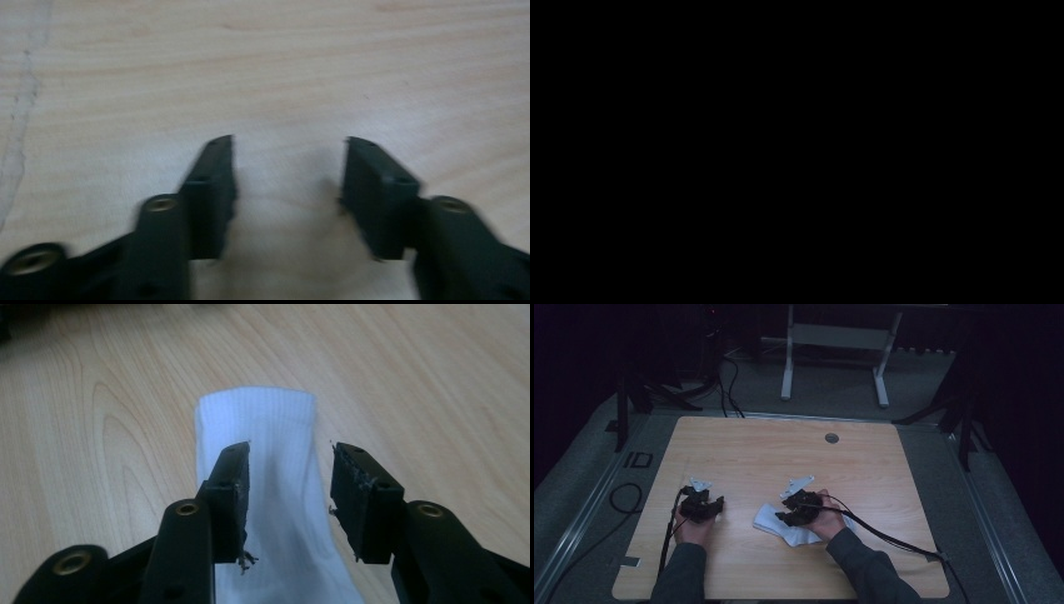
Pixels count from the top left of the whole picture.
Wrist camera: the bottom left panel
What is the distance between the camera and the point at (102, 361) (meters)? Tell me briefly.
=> The point at (102, 361) lies at roughly 0.190 m from the camera.
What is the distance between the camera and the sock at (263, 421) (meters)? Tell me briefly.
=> The sock at (263, 421) lies at roughly 0.170 m from the camera.
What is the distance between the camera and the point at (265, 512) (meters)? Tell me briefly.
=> The point at (265, 512) lies at roughly 0.150 m from the camera.
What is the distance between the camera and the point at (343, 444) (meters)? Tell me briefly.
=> The point at (343, 444) lies at roughly 0.098 m from the camera.
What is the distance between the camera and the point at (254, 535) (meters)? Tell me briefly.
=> The point at (254, 535) lies at roughly 0.144 m from the camera.
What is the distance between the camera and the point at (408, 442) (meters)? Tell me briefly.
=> The point at (408, 442) lies at roughly 0.172 m from the camera.
